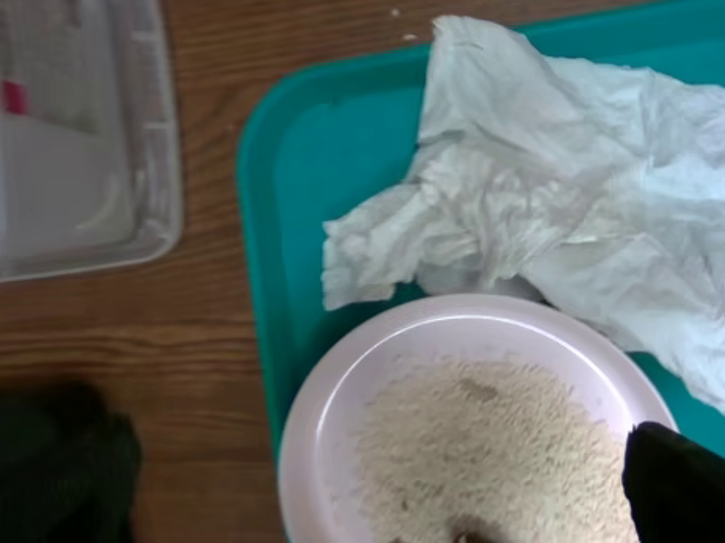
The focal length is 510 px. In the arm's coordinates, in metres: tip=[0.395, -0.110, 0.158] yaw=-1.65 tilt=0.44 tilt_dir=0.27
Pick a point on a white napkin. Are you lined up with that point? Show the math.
White napkin: pixel (587, 196)
Going straight down, the gripper lands at: (431, 322)
Offset right in the picture: about 0.065 m
Offset up in the picture: about 0.056 m
Picture right, in the arm's axes = (cos(yaw), sin(yaw)) = (cos(-1.65), sin(-1.65)) = (-0.079, -0.997)
Picture up, in the arm's axes = (-sin(yaw), cos(yaw)) = (0.997, -0.079)
Move = offset right * picture right + offset up * picture up = 0.065 * (-0.079, -0.997) + 0.056 * (0.997, -0.079) = (0.051, -0.069) m
Goal = tip + move = (0.395, -0.110) + (0.051, -0.069) = (0.446, -0.179) m
Distance to move = sqrt(0.051^2 + (-0.069)^2) = 0.086 m
Lined up (within 0.02 m)? 0.086 >= 0.02, so no
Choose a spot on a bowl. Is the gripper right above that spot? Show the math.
Bowl: pixel (468, 325)
Going straight down, the gripper lands at: (431, 322)
Offset right in the picture: about 0.017 m
Offset up in the picture: about -0.002 m
Picture right, in the arm's axes = (cos(yaw), sin(yaw)) = (cos(-1.65), sin(-1.65)) = (-0.079, -0.997)
Picture up, in the arm's axes = (-sin(yaw), cos(yaw)) = (0.997, -0.079)
Move = offset right * picture right + offset up * picture up = 0.017 * (-0.079, -0.997) + (-0.002) * (0.997, -0.079) = (-0.003, -0.017) m
Goal = tip + move = (0.395, -0.110) + (-0.003, -0.017) = (0.392, -0.127) m
Distance to move = sqrt((-0.003)^2 + (-0.017)^2) = 0.017 m
Lined up (within 0.02 m)? 0.017 < 0.02, so yes
